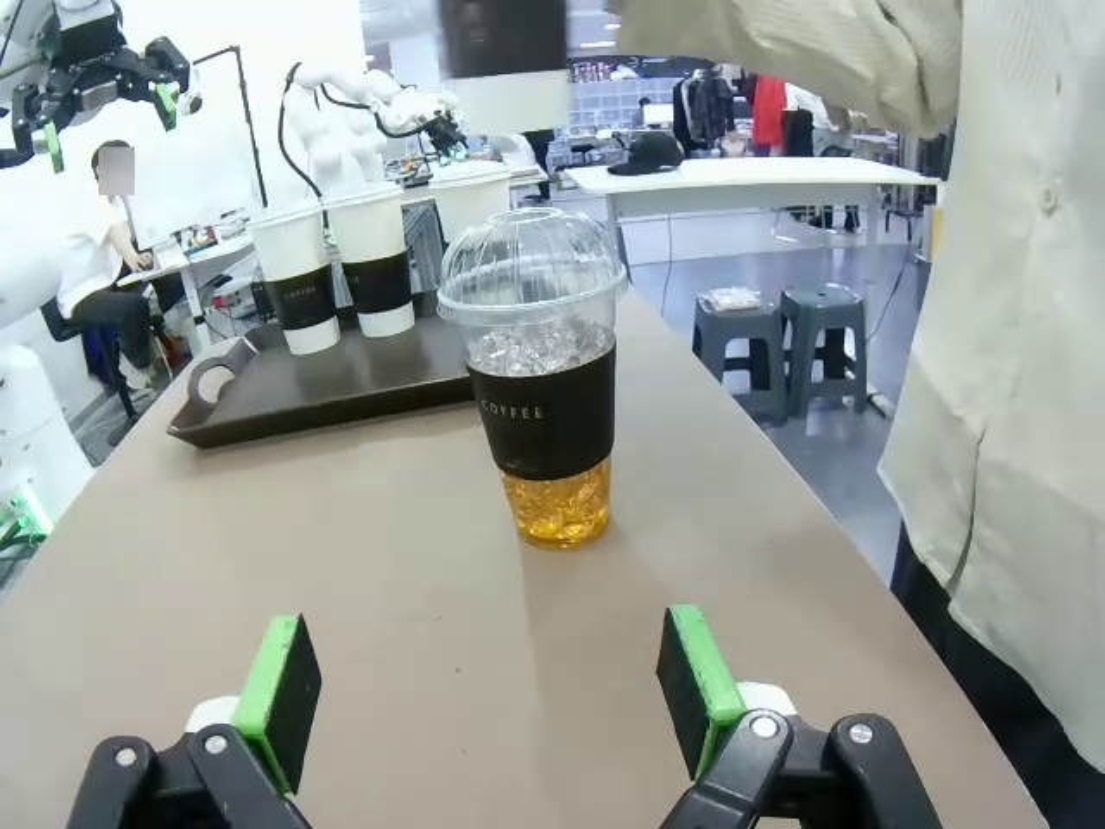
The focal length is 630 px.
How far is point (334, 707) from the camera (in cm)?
25.9
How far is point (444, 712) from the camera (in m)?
0.254
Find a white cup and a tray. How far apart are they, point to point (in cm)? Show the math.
White cup: pixel (366, 216), depth ≈ 61.7 cm
Tray: pixel (411, 354), depth ≈ 63.6 cm
Difference across the image ≈ 15.6 cm
Depth difference = 63.6 - 61.7 = 1.9 cm
Straight-line distance = √(difference across the image² + depth difference²) = √(15.6² + 1.9²) = 15.7 cm
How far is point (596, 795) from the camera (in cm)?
21.1
